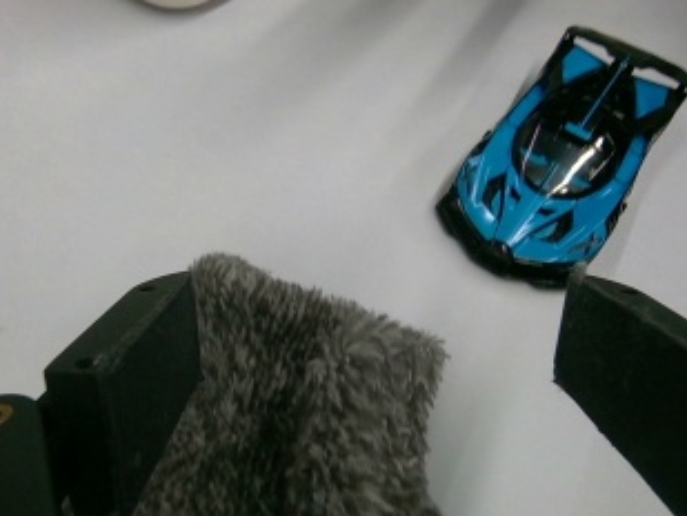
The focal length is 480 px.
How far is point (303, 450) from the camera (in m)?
0.094
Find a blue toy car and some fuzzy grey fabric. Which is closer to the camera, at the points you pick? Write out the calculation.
Blue toy car: at (534, 203), depth ≈ 20.0 cm
Fuzzy grey fabric: at (299, 448), depth ≈ 9.8 cm
Depths: 9.8 < 20.0
Closer to the camera: fuzzy grey fabric
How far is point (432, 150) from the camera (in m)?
0.243
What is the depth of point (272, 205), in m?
0.216
